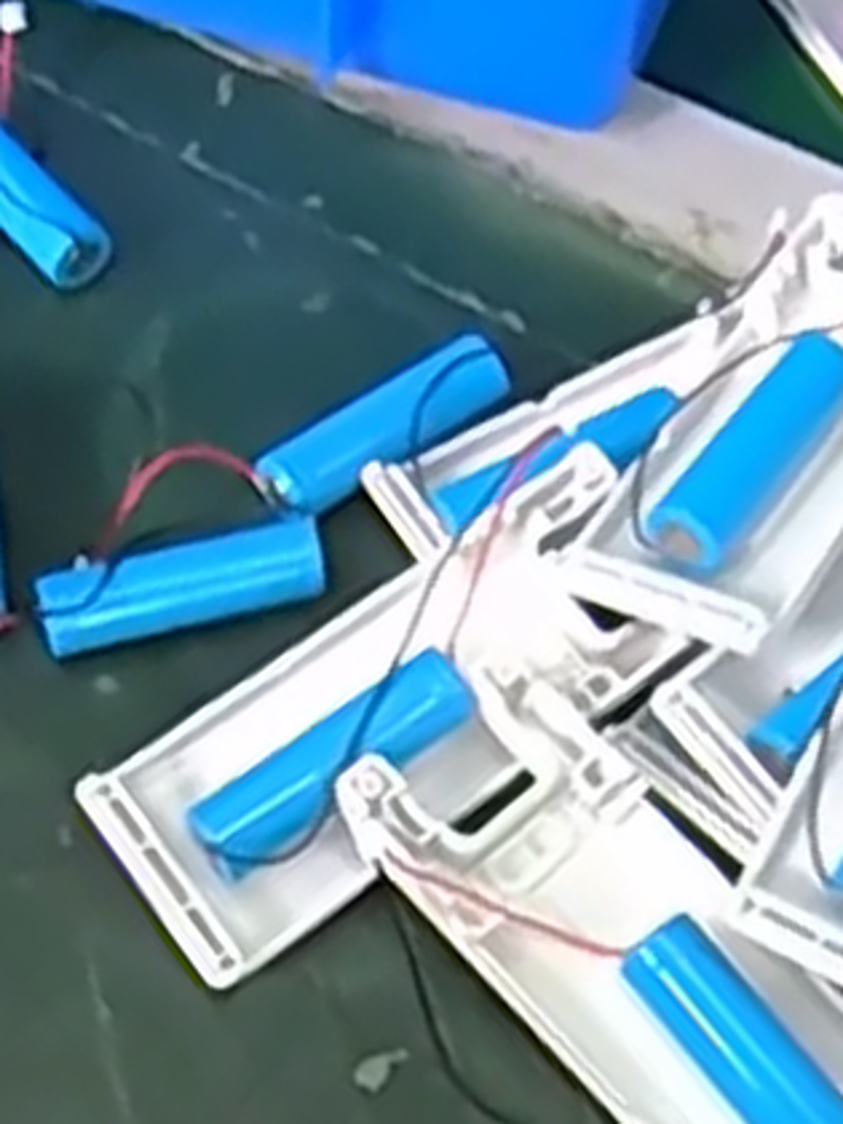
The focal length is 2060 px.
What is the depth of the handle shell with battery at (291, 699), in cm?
34.0
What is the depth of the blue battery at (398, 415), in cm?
37.9
